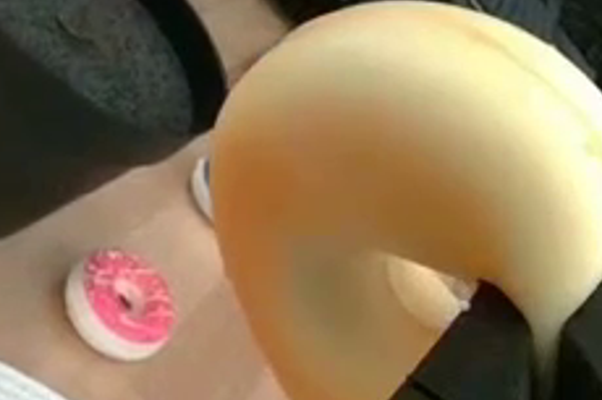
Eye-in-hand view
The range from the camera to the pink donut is 353 millimetres.
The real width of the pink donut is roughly 47 millimetres.
